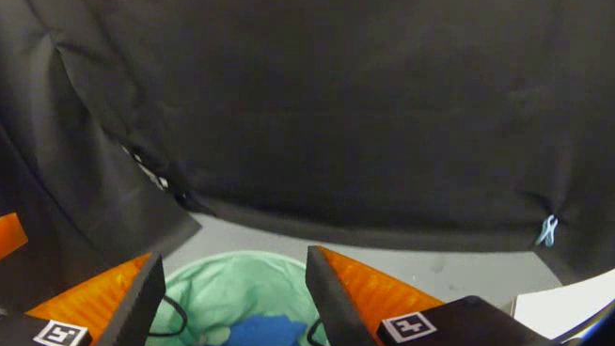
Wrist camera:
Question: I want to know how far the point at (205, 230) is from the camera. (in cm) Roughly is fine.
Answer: The depth is 110 cm.

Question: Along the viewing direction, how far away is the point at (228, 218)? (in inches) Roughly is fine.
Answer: Its depth is about 44 in.

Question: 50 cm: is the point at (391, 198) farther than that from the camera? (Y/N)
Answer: Y

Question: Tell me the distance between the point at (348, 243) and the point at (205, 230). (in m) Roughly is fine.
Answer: approx 0.54 m

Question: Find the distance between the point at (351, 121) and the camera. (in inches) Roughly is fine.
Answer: About 29 in from the camera.

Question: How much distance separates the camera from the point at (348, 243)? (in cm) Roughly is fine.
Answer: 108 cm or so.

